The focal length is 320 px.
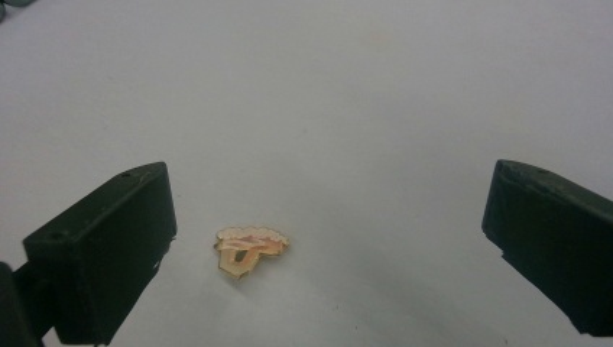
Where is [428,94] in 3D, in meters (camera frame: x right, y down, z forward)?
(0.080, -0.051, 0.204)

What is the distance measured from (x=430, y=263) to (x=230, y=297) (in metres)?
0.10

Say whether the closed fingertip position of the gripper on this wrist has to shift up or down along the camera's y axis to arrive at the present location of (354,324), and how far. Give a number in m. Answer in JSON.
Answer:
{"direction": "down", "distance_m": 0.063}

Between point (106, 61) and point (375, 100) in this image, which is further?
point (106, 61)

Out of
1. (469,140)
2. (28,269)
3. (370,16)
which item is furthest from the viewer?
(370,16)

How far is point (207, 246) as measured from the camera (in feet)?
0.55

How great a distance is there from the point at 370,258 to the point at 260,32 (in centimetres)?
19.2

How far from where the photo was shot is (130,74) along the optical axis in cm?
23.8

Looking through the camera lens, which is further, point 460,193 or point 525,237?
point 460,193

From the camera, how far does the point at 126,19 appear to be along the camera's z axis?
0.898ft

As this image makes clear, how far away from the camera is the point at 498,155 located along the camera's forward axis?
0.18 meters

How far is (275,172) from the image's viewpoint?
18.5 cm

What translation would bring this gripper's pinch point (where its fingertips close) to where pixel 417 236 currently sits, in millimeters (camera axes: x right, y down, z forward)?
(48, 26, 48)

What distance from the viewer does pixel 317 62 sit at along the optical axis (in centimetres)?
22.7

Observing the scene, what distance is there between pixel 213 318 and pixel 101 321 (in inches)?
3.77

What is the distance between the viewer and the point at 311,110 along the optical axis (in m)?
0.21

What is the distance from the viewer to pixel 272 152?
192 millimetres

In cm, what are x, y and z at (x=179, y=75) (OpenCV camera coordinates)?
(-9.3, -7.2, 23.2)

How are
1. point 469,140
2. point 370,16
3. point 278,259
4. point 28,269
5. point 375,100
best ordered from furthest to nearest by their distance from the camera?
point 370,16 → point 375,100 → point 469,140 → point 278,259 → point 28,269

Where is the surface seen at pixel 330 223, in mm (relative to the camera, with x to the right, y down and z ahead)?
(13, 27, 167)

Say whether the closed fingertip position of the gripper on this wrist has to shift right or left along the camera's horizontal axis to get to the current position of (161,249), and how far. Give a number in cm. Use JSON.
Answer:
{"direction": "left", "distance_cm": 4.7}

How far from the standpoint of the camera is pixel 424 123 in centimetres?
19.4

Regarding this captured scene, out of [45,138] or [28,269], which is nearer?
[28,269]

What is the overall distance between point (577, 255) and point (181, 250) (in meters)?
0.16

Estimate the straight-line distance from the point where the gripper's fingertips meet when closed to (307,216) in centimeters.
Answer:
6.1

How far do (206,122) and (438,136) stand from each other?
0.15 metres

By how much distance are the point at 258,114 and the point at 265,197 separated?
0.06 m
